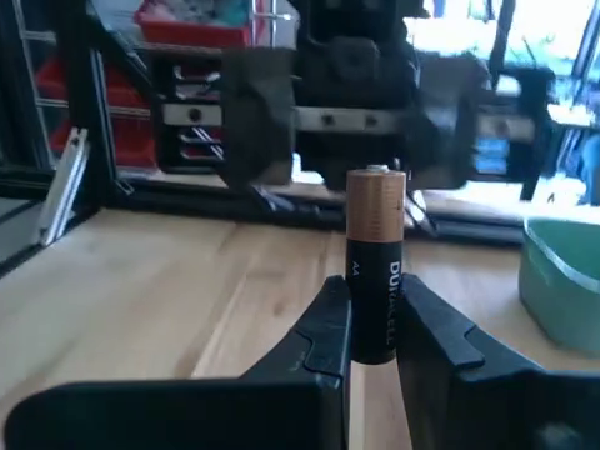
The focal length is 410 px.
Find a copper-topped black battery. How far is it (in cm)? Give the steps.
Pixel: (375, 281)
Edge pixels: (369, 364), (377, 167)
Size in the image = sqrt((377 - 369)**2 + (364 - 167)**2) = 197 px
Physical size ~ 4.9 cm
Distance = focal length * physical size / size in the image = 410 * 4.9 / 197 = 10.2 cm
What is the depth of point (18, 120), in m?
2.277
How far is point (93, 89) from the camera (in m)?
0.477
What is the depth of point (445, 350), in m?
0.066
